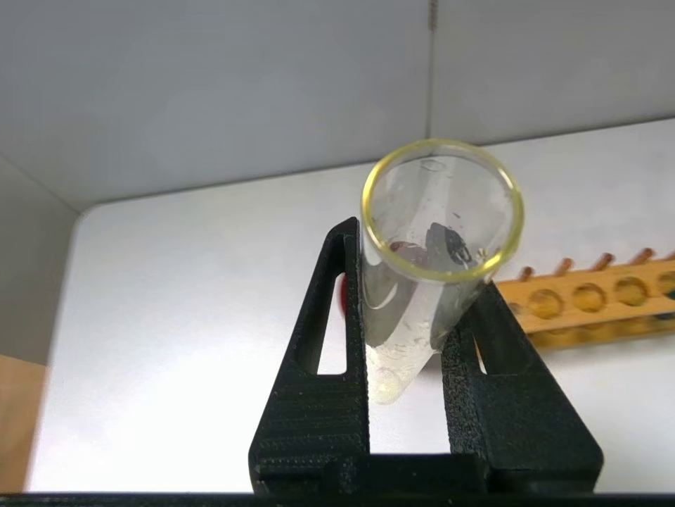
Check whether the distance from the camera to point <114, 313> is below 19 cm.
[A] Yes
[B] No
Answer: [B]
Check whether the distance from the camera to point <175, 110> is below 80 cm.
[A] No
[B] Yes
Answer: [B]
Check whether the distance from the camera to point <94, 311> is below 98 cm.
[A] No
[B] Yes
Answer: [B]
Check whether the distance from the camera to point <178, 396> is below 20 cm.
[A] No
[B] Yes
Answer: [A]
